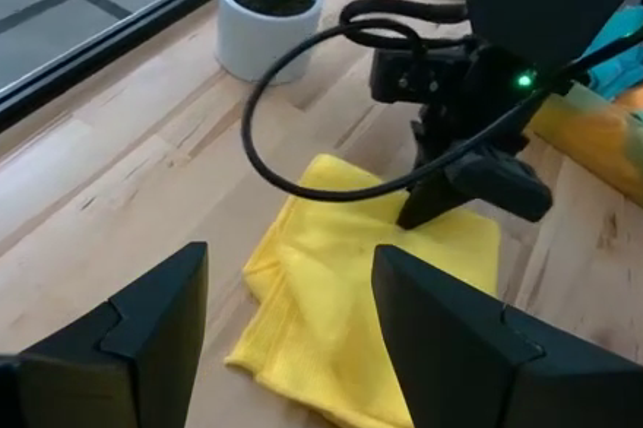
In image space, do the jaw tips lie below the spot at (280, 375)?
no
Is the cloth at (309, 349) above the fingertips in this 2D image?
no
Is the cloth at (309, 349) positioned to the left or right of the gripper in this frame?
right
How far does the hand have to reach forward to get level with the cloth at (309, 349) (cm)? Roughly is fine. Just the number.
16
